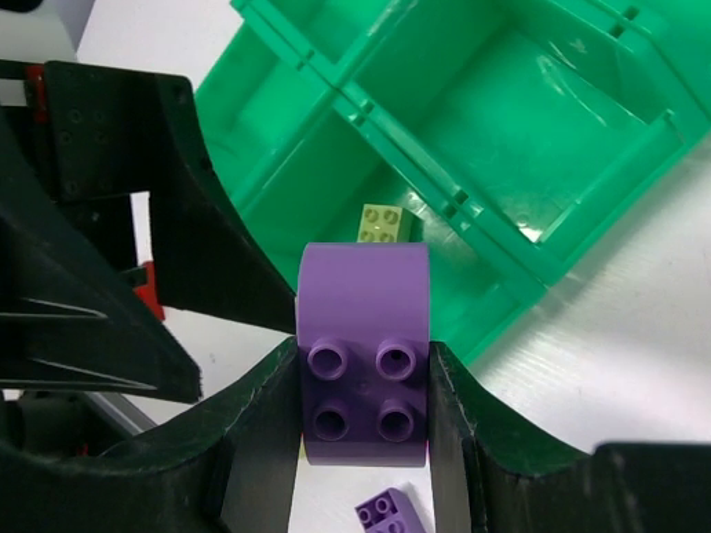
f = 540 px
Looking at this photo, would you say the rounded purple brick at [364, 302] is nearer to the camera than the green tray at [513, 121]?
Yes.

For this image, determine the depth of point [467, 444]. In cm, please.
8 centimeters from the camera.

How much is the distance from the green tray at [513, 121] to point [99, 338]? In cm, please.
Looks like 30 centimeters.

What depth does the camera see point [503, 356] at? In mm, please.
Roughly 347 millimeters from the viewpoint.

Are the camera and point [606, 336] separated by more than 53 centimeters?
No.

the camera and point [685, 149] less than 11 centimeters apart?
No.

